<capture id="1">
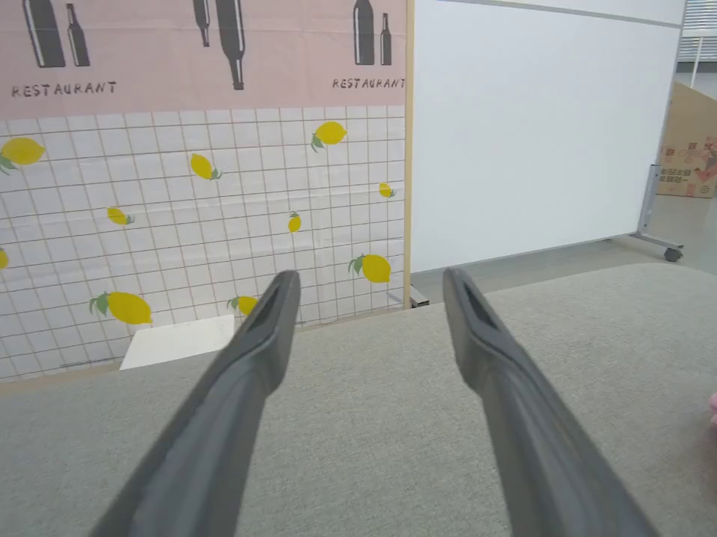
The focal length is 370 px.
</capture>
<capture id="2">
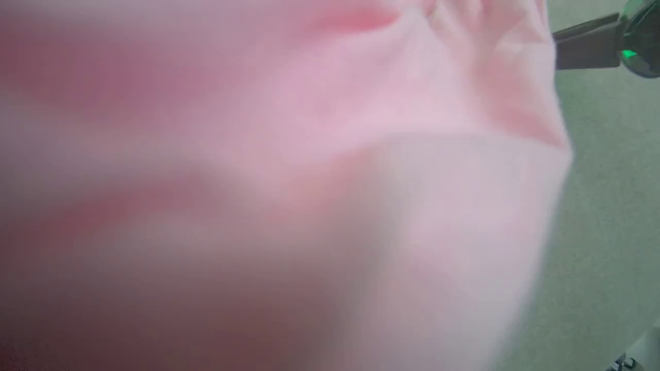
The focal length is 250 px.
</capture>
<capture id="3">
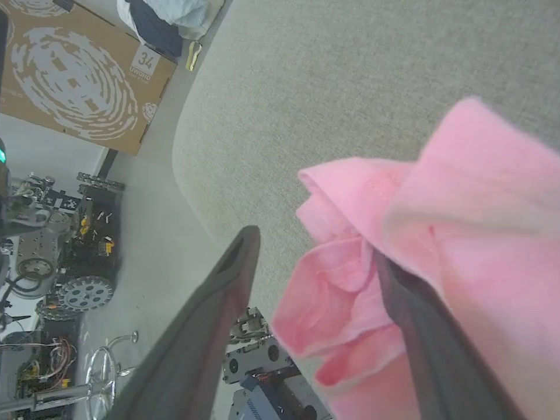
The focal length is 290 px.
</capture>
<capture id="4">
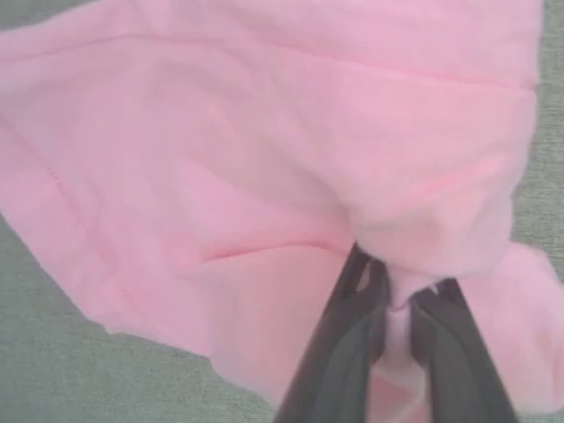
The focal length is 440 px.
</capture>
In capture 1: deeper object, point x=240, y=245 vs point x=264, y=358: Point x=240, y=245
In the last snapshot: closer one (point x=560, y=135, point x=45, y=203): Point x=560, y=135
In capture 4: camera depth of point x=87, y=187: 209 millimetres
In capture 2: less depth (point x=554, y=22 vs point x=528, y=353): Point x=528, y=353
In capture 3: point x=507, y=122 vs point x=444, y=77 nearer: Point x=507, y=122
